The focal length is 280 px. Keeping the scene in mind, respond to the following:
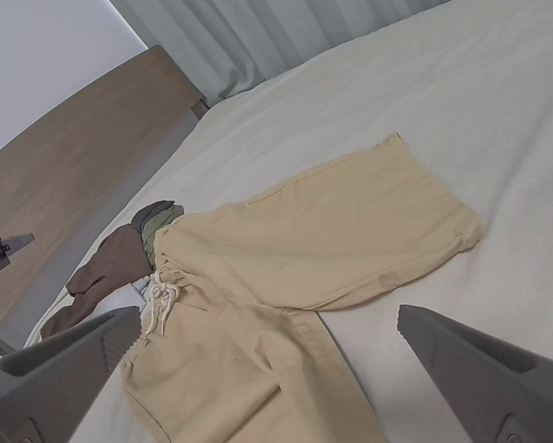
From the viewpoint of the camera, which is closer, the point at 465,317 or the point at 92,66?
the point at 465,317

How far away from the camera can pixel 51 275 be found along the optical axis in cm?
80.6

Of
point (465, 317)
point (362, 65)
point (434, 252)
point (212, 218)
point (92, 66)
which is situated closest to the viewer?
point (465, 317)

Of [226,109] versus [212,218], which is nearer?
[212,218]

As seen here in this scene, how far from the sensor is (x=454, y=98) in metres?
0.365

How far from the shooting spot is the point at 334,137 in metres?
0.496

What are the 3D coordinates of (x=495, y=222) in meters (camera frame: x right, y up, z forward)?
(0.201, -0.008, 0.218)

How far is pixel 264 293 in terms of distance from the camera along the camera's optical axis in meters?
0.287

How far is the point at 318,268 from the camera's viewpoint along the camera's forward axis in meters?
0.276

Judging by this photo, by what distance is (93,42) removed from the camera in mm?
1003

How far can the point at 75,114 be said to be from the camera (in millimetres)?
908

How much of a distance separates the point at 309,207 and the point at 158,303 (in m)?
0.282

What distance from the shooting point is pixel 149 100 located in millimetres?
1164

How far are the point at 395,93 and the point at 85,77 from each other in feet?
4.232

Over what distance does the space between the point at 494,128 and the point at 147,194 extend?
980mm

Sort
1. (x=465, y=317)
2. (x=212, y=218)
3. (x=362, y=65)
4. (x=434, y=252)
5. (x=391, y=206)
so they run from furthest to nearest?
(x=362, y=65) > (x=212, y=218) > (x=391, y=206) > (x=434, y=252) > (x=465, y=317)

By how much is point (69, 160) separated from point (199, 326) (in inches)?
36.88

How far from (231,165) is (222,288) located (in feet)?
1.396

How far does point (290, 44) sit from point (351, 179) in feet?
3.200

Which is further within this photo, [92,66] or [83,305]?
[92,66]

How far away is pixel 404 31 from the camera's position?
0.696 metres

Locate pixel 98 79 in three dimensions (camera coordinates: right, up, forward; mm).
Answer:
(-794, 598, 979)

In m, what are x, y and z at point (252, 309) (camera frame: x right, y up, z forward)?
(-0.025, -0.093, 0.290)
